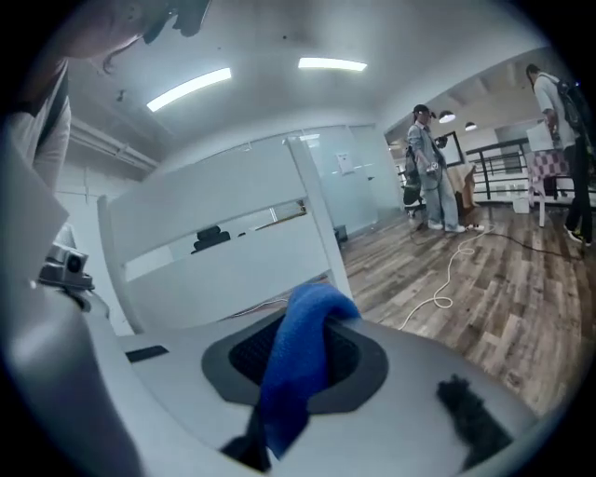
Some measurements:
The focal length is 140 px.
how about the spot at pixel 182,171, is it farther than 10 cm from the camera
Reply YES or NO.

YES

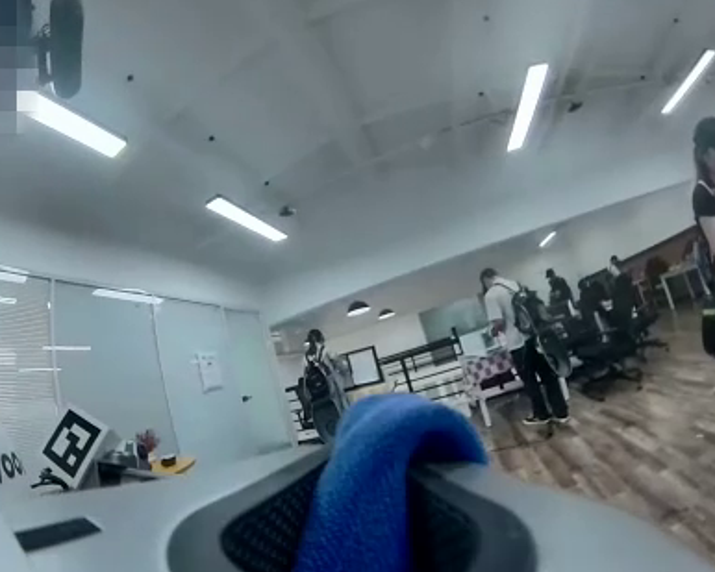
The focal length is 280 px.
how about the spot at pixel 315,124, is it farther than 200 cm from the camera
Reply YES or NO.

YES

